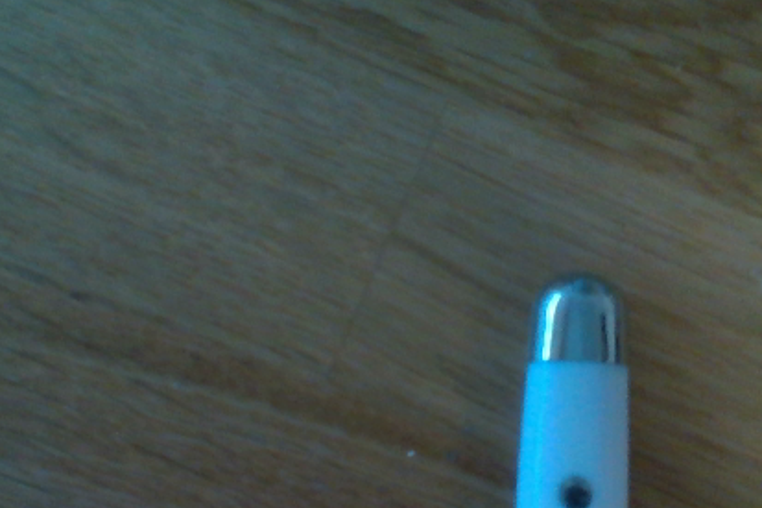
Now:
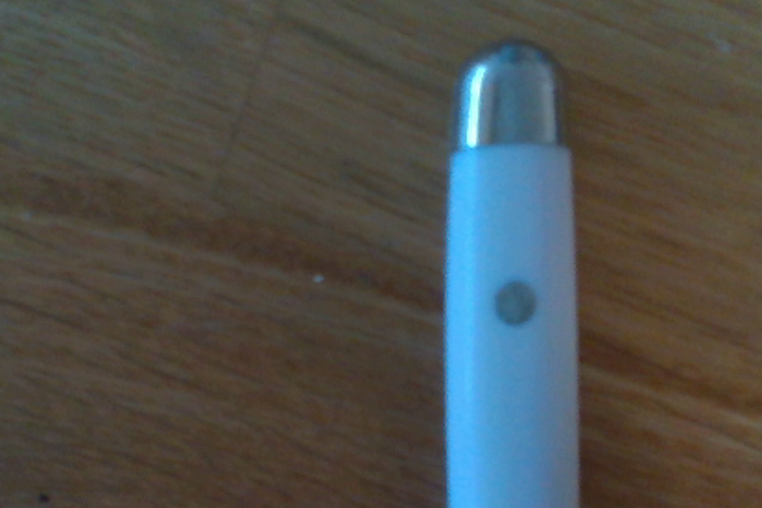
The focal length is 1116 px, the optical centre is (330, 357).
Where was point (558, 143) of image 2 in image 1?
[617, 362]
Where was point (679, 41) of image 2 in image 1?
[728, 278]
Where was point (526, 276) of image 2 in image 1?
[586, 471]
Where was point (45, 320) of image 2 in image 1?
[182, 472]
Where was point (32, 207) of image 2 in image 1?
[180, 378]
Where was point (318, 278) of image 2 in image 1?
[411, 452]
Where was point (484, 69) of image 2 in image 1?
[558, 296]
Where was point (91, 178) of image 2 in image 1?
[229, 357]
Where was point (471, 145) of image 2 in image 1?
[544, 358]
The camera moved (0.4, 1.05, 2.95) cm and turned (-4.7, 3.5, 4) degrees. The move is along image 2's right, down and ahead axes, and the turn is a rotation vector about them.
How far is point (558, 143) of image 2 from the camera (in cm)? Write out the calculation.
Match in image 1: (617, 362)
Lens distortion: small
Corrected for the turn = (617, 362) rotated by (4.7, -3.5, -4) degrees = (543, 253)
Parallax in y = 253 - 143 = 110 px
Pixels from centre = 253 - 357 = -104 px
Depth = (focal length * move down - pixels from centre * move ahead) / parallax = (1116 * 1.05 - (-104) * 2.95) / 110 = (1171.8 - (-306.8)) / 110 = 1478.6 / 110 = 13.4 cm
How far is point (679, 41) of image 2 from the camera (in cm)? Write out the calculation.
Match in image 1: (728, 278)
Lens distortion: small
Corrected for the turn = (728, 278) rotated by (4.7, -3.5, -4) degrees = (647, 163)
Parallax in y = 163 - 41 = 122 px
Pixels from centre = 163 - 357 = -194 px
Depth = (focal length * move down - pixels from centre * move ahead) / parallax = (1116 * 1.05 - (-194) * 2.95) / 122 = (1171.8 - (-572.3)) / 122 = 1744.1 / 122 = 14.3 cm
